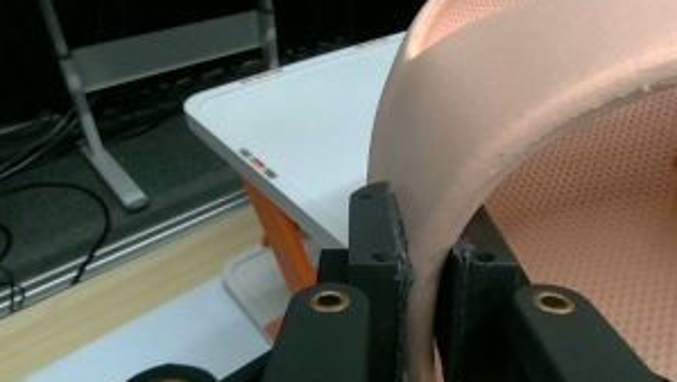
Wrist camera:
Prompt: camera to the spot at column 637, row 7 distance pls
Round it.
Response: 8 cm

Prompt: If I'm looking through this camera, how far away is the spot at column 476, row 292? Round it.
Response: 8 cm

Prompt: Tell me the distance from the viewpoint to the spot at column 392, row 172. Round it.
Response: 11 cm

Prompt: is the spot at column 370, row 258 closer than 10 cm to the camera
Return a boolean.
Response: true

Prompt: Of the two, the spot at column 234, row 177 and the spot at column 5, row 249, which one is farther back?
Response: the spot at column 234, row 177

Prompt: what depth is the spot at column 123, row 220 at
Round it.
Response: 154 cm

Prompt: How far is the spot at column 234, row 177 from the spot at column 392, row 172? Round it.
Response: 165 cm

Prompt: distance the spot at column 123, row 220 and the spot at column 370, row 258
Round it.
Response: 160 cm

